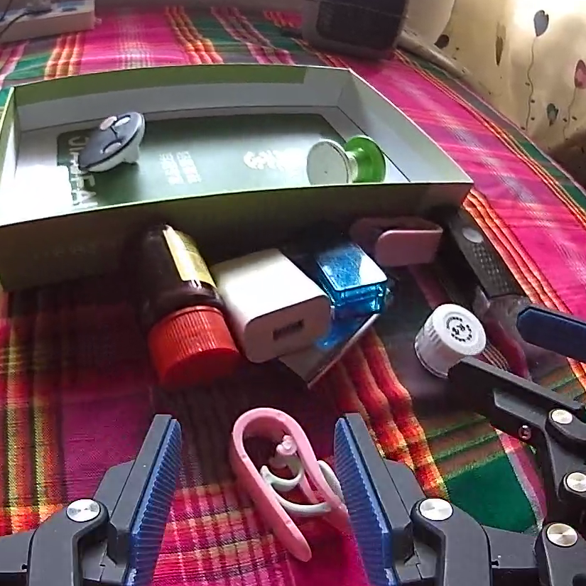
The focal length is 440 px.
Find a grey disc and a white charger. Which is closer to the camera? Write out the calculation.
Grey disc: at (114, 140), depth ~ 20.6 cm
White charger: at (278, 303), depth ~ 14.2 cm
Depths: 14.2 < 20.6
Closer: white charger
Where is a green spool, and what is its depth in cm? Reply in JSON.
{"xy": [345, 161], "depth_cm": 20.8}
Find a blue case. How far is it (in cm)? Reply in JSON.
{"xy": [349, 282], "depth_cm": 15.8}
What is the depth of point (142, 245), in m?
0.15
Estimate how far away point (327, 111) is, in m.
0.30
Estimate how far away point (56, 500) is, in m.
0.12
